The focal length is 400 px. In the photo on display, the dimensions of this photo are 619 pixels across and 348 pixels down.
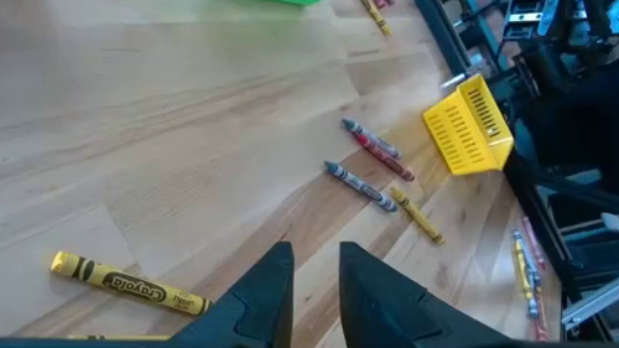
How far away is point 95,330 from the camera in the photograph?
15.8 centimetres

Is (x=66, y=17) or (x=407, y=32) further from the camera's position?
(x=407, y=32)

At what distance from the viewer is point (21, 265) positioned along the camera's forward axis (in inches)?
5.81

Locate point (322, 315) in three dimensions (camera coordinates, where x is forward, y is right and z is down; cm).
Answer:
(25.9, 0.8, 9.2)

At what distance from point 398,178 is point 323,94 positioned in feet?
0.385

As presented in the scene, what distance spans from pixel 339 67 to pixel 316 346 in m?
0.272

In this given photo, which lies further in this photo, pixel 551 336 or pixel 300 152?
pixel 551 336

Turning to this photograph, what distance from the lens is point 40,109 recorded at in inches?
6.93

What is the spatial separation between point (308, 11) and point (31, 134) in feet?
0.993

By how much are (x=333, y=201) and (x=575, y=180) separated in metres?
0.609

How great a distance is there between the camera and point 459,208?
0.503 m

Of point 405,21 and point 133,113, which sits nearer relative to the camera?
point 133,113

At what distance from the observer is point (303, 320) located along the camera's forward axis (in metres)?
0.247

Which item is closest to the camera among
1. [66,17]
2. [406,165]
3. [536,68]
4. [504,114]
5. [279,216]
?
[66,17]

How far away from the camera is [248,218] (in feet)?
0.802

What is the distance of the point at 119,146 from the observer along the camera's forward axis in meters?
0.199

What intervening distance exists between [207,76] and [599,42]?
0.488 m

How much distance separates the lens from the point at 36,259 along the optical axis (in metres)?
0.152

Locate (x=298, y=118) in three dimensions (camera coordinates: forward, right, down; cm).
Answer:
(32.4, -0.9, -4.4)

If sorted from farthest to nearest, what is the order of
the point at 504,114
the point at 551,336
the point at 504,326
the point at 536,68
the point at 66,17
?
the point at 504,114
the point at 536,68
the point at 551,336
the point at 504,326
the point at 66,17

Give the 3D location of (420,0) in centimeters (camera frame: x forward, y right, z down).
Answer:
(72.3, 19.1, -30.1)

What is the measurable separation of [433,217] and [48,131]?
372mm

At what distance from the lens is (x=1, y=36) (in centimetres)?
17.5
